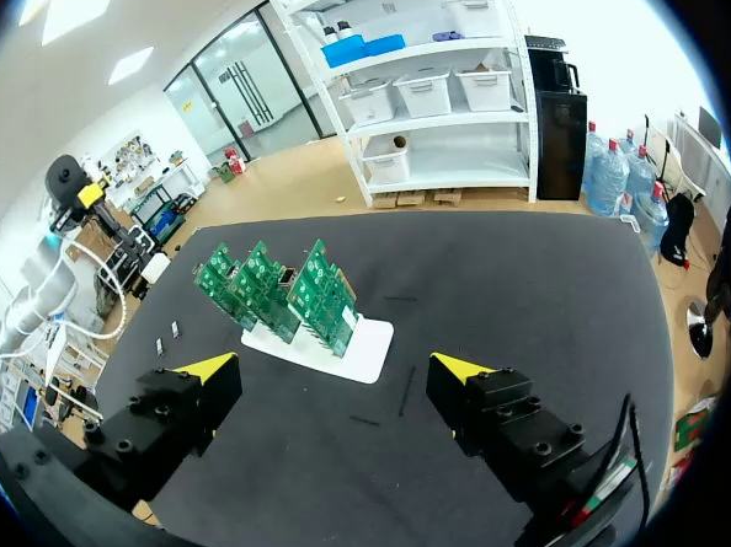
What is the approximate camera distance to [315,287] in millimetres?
221

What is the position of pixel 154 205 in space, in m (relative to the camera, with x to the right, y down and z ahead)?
(-3.153, -1.015, 2.860)

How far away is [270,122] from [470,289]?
12.769 ft

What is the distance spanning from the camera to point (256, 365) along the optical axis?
330mm

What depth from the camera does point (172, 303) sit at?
1.664 feet

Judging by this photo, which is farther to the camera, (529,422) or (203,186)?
(203,186)

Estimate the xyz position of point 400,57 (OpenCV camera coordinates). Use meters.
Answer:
(0.202, -1.061, 0.941)

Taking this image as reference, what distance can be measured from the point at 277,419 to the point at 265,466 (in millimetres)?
65

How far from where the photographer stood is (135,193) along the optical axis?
257.7 centimetres

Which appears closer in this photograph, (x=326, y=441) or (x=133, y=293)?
(x=326, y=441)

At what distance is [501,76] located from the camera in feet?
2.812

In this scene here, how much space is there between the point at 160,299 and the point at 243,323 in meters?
0.442

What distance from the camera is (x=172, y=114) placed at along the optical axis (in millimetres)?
2870

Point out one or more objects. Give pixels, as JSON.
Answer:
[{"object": "boards", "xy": [279, 289]}]

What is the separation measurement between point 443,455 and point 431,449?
0.57 inches

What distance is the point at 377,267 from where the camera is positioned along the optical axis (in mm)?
387

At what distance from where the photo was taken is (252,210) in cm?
238.5

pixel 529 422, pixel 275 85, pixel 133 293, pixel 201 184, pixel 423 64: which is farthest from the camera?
pixel 201 184
